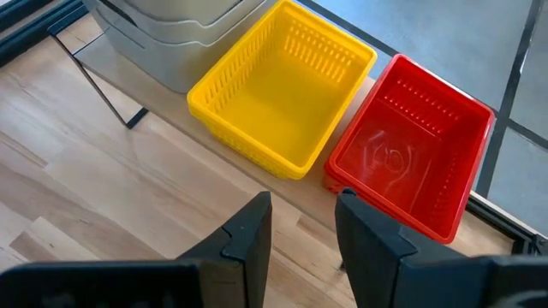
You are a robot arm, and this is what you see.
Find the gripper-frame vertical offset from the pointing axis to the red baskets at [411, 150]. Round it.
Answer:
Down: 5cm.
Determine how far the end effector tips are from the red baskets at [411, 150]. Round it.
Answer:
About 25cm.
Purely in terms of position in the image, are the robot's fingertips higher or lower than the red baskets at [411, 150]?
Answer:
Lower.
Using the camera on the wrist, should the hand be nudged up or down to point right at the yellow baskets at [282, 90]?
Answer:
Up.
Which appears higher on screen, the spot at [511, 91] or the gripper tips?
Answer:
The spot at [511, 91].
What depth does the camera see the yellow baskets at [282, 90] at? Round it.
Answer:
About 31cm.
